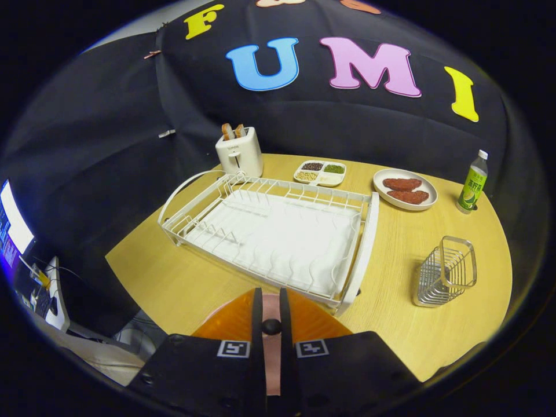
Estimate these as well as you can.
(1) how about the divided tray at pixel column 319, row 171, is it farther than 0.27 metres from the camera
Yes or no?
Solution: Yes.
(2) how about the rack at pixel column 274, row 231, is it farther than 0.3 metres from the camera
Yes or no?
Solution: Yes.
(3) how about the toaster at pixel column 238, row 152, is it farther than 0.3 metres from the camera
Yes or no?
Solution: Yes.
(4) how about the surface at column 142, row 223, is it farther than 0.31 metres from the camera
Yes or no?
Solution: Yes.
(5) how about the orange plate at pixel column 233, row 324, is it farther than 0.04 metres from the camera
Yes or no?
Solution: Yes.
